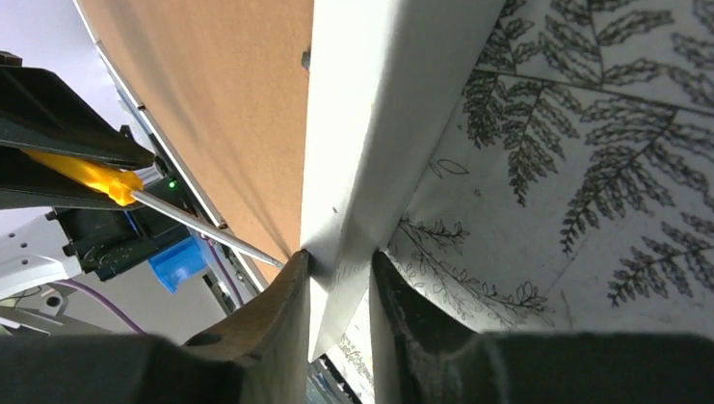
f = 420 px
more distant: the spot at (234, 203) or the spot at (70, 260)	The spot at (70, 260)
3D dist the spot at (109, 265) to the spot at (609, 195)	53 centimetres
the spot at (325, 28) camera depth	7 centimetres
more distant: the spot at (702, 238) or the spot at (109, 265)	The spot at (109, 265)
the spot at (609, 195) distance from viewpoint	7 centimetres
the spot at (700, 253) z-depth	6 centimetres
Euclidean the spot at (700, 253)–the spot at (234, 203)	27 centimetres
